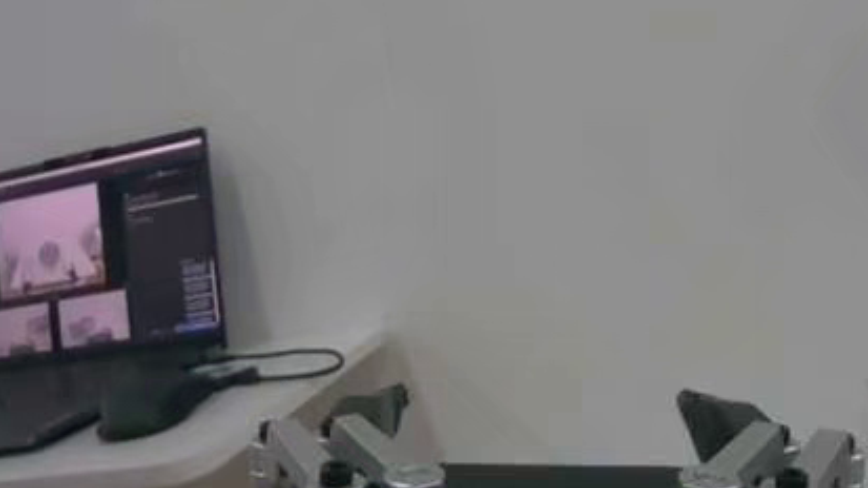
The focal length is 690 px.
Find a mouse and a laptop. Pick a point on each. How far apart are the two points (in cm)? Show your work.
Mouse: at (148, 402), depth ≈ 53.5 cm
Laptop: at (91, 272), depth ≈ 83.1 cm
Gap in the image plane ≈ 24.4 cm
Depth gap = 83.1 - 53.5 = 29.6 cm
Distance = sqrt(gap in the image plane^2 + depth gap^2) = sqrt(24.4^2 + 29.6^2) = 38.4 cm
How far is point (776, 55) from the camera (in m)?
0.687
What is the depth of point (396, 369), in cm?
80.2
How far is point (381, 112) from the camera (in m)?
0.783
